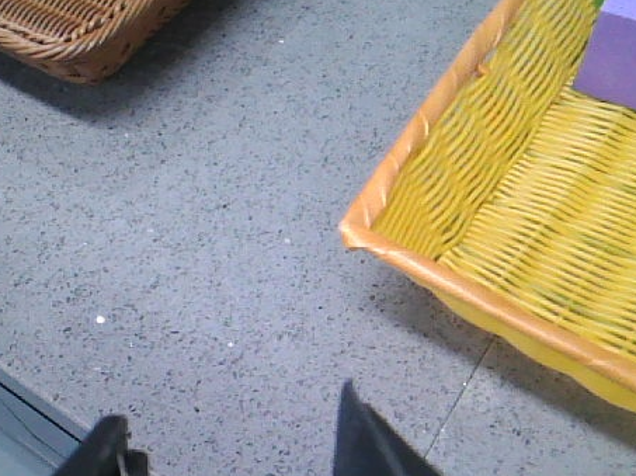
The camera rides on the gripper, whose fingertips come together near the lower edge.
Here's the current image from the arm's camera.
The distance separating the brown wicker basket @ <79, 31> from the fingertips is 345 millimeters.
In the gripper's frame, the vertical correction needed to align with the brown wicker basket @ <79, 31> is 60 millimeters up.
